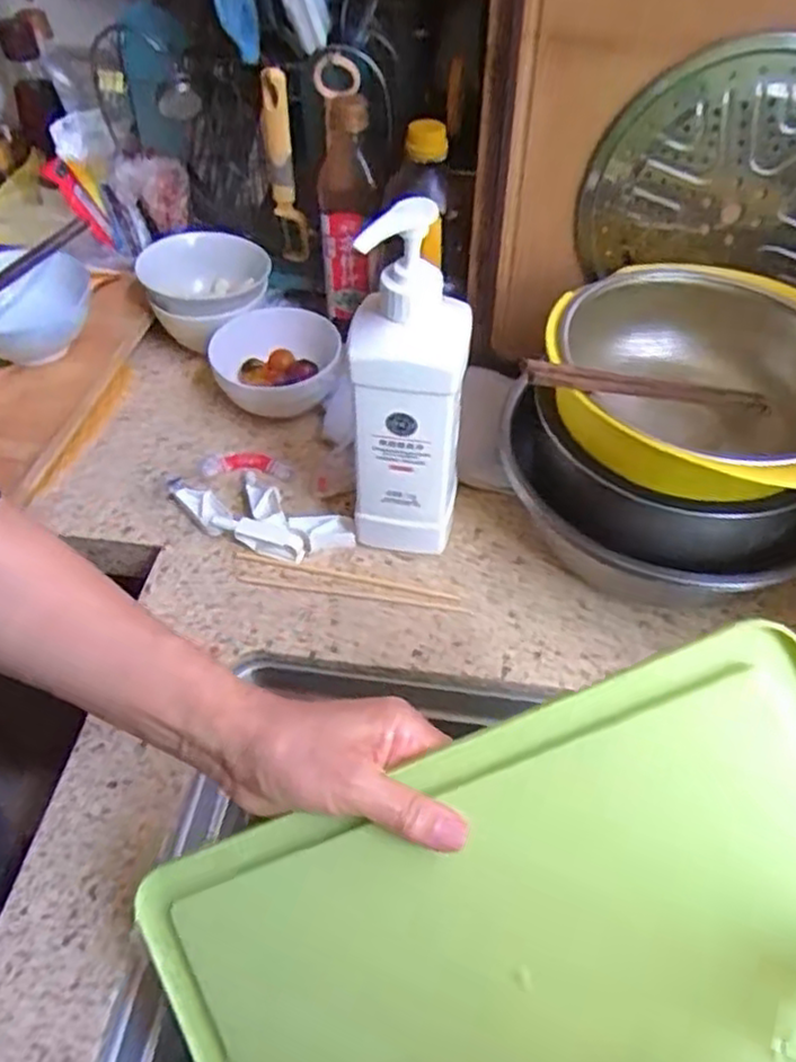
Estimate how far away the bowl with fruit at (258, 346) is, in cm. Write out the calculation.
Edges: (207, 358), (341, 358)
True size ≈ 13.2 cm
Size in pixels = 341 - 207 = 134 px
Focal length ≈ 760 px
Depth = focal length * true size / size in pixels = 760 * 13.2 / 134 = 74.9 cm
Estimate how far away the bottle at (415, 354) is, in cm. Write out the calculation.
Edges: (419, 197), (395, 551)
True size ≈ 26.2 cm
Size in pixels = sqrt((419 - 395)^2 + (551 - 197)^2) = 355 px
Depth = focal length * true size / size in pixels = 760 * 26.2 / 355 = 56.1 cm
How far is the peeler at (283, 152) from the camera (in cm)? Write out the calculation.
Edges: (267, 66), (297, 262)
True size ≈ 19.8 cm
Size in pixels = sqrt((297 - 267)^2 + (262 - 66)^2) = 198 px
Depth = focal length * true size / size in pixels = 760 * 19.8 / 198 = 76.0 cm
